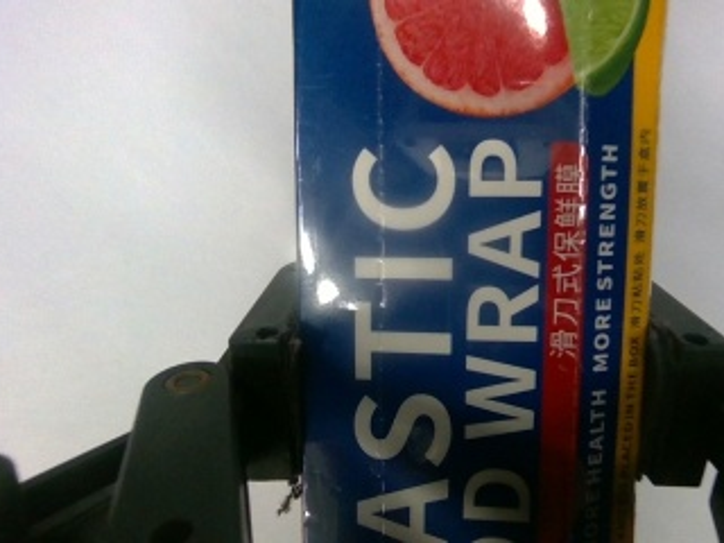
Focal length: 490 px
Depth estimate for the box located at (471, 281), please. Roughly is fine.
6cm
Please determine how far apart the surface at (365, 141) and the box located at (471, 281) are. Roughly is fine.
2cm
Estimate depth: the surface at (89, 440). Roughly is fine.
18cm
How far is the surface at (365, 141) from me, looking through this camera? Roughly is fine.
6cm
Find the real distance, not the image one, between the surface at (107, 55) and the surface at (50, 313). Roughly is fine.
9cm
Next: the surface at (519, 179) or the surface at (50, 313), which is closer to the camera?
The surface at (519, 179)
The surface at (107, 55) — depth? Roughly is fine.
17cm
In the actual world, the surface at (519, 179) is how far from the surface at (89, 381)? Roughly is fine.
17cm
